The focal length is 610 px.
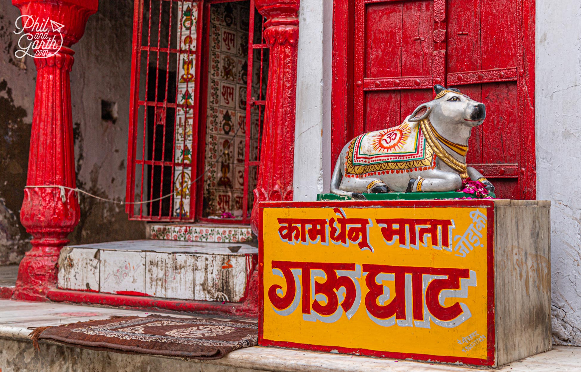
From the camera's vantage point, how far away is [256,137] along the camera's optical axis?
6496mm

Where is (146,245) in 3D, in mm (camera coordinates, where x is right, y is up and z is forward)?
(-1109, -460, 4695)

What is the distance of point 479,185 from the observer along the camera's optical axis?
288cm

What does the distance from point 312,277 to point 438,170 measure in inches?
30.5

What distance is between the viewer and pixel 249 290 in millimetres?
3676

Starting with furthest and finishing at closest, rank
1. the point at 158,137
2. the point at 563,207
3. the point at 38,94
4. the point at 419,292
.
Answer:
the point at 158,137, the point at 38,94, the point at 563,207, the point at 419,292

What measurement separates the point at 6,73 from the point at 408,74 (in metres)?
4.63

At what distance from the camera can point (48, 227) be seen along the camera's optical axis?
4.43 m

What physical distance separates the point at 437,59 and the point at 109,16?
17.0 feet

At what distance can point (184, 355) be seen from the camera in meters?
2.66

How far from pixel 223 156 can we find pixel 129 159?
1331 mm

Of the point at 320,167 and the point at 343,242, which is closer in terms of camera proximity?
the point at 343,242

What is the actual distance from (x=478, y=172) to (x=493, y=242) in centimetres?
74

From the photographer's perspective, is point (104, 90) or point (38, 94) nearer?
point (38, 94)

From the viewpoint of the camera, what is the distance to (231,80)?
20.5 feet

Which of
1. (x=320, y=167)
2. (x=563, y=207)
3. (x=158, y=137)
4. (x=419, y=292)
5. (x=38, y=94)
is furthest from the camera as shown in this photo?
(x=158, y=137)

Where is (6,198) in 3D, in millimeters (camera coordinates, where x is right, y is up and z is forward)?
(-2958, -132, 6359)

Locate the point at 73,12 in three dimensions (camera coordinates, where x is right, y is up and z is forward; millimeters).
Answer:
(-1619, 1294, 4551)

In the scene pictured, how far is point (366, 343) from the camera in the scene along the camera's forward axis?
2.61m

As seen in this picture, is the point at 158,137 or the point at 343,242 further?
the point at 158,137

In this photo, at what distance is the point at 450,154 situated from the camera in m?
2.92

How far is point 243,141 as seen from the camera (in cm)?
647

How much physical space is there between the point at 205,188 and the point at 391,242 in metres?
3.59
